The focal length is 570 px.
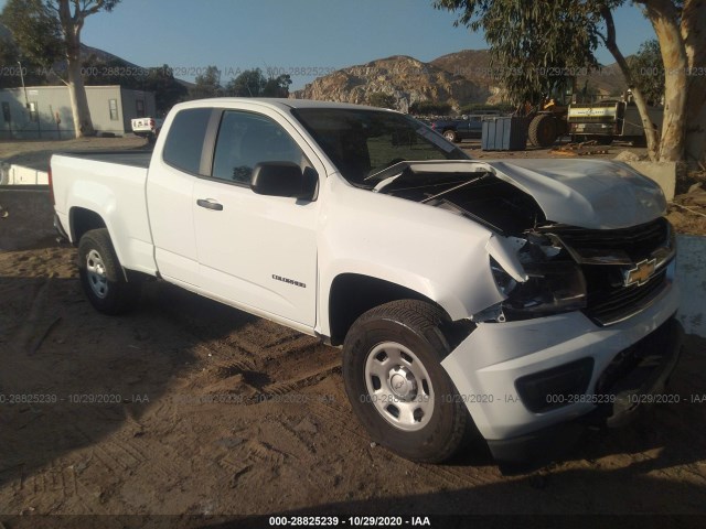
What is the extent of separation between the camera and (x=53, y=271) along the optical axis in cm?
674

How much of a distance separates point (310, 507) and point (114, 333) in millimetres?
3012

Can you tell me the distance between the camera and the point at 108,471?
310 cm

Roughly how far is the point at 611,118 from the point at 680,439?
21544 millimetres

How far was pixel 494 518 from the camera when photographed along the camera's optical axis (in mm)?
2674

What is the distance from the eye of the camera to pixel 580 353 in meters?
2.60

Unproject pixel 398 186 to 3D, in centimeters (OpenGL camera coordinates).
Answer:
(28, 47, -348)

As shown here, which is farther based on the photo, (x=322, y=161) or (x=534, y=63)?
(x=534, y=63)

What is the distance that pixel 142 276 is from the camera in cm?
513

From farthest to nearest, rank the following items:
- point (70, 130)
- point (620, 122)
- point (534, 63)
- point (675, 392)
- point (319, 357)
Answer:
point (70, 130)
point (620, 122)
point (534, 63)
point (319, 357)
point (675, 392)

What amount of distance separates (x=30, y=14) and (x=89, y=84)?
97.8 feet

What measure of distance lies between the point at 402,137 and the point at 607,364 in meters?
2.33

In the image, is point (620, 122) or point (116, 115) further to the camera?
point (116, 115)

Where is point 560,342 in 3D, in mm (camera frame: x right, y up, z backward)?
(945, -353, -2600)

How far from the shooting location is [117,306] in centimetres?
530

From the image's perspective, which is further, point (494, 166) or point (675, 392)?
point (675, 392)

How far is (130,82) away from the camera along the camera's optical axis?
2404 inches

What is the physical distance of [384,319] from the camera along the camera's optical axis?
2943 mm

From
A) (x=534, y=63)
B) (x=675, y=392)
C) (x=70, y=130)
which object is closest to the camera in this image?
(x=675, y=392)

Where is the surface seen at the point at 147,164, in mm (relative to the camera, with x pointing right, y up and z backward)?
(-1875, 910, -5215)

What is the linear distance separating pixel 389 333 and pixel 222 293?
164cm

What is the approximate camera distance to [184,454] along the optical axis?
3258 millimetres

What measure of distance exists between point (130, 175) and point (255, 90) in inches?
146
